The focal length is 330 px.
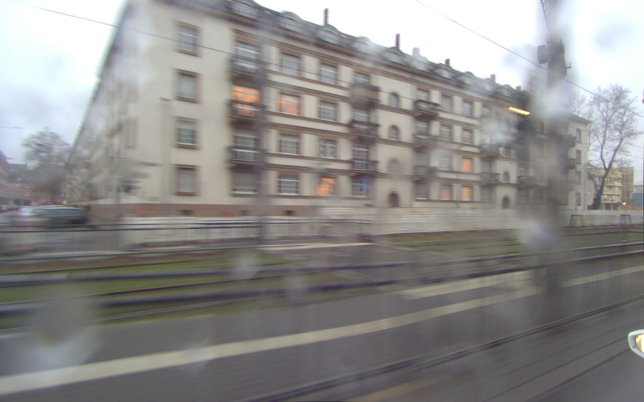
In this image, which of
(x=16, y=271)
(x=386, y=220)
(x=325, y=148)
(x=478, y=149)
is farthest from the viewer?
(x=478, y=149)

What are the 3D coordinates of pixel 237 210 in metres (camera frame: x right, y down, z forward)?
(-6.49, 0.49, 24.76)

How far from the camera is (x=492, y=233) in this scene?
18694 mm

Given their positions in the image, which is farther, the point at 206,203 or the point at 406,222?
the point at 206,203

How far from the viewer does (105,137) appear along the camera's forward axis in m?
33.6

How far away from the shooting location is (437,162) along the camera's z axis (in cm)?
3577

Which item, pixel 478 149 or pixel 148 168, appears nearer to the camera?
pixel 148 168

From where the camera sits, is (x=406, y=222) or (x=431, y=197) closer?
(x=406, y=222)

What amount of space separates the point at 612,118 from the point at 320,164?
61.1 meters

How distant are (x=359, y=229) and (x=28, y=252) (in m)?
12.7

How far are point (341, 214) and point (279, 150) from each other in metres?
10.5

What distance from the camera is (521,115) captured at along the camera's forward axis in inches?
256

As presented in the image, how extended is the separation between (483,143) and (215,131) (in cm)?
3085

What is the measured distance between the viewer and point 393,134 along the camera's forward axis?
32911 mm

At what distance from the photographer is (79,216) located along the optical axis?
24.5 meters

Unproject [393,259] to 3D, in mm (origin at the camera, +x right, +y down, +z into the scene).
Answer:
(3701, 2878, 17613)

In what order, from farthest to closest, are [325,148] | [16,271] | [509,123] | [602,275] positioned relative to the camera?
[325,148] > [16,271] > [509,123] > [602,275]

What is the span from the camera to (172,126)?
887 inches

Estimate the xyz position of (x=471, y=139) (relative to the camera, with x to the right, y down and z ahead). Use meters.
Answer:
(17.24, -7.20, 38.72)

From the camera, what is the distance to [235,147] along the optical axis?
982 inches

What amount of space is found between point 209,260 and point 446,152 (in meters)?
33.2

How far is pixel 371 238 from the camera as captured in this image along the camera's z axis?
48.6ft

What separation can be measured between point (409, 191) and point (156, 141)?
2321 centimetres
